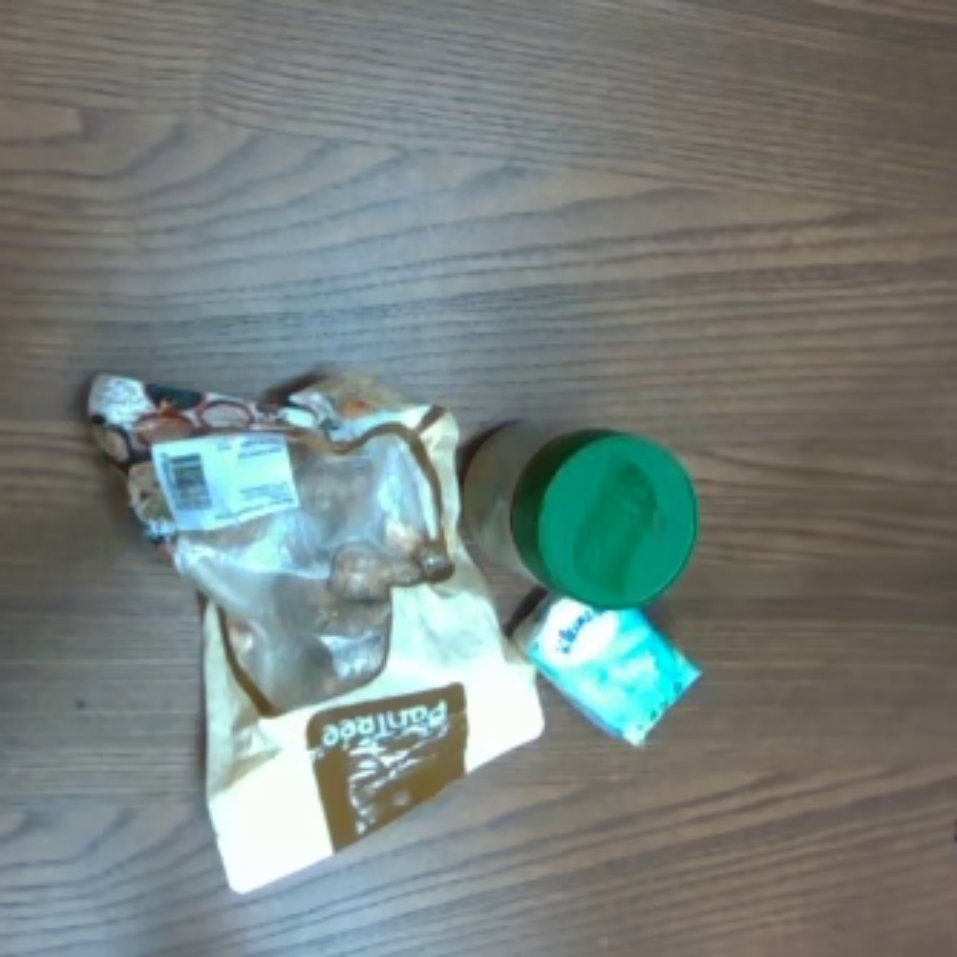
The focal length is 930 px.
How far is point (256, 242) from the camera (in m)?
0.384
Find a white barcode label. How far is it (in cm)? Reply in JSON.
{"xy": [227, 479], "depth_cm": 34.7}
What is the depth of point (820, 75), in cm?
44.1
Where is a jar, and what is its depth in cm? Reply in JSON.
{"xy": [580, 497], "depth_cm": 33.9}
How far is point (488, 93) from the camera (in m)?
0.402
